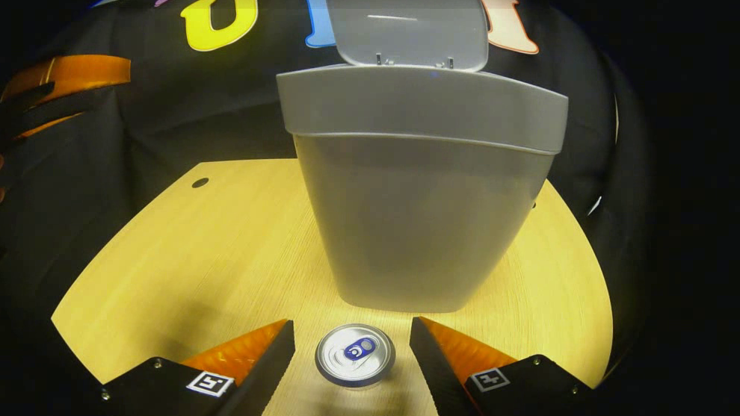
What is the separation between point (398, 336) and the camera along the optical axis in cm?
23.2

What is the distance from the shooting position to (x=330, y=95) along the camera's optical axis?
11.2 centimetres

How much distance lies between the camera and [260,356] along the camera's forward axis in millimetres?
86

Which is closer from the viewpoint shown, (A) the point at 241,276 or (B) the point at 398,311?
(B) the point at 398,311

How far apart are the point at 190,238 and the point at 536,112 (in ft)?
1.709

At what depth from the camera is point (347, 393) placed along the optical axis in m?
0.173

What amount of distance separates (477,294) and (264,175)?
51.9 cm

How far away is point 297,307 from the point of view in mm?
264

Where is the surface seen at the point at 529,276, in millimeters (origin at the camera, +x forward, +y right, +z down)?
(289, 244, 111)

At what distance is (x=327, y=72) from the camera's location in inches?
4.10

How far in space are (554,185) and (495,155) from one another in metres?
0.692

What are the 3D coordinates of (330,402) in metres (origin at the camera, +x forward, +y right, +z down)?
(0.163, -0.035, 0.223)

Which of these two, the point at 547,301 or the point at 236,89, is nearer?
the point at 547,301

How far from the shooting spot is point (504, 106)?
0.330ft

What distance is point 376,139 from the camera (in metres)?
0.126

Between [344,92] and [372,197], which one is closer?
[344,92]

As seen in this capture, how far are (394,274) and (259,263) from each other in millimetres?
220

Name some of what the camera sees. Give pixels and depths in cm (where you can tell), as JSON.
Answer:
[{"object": "can", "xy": [355, 355]}, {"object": "lid", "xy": [403, 16]}, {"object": "bin", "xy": [422, 210], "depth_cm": 15.7}, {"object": "table", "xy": [179, 270], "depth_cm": 29.5}]
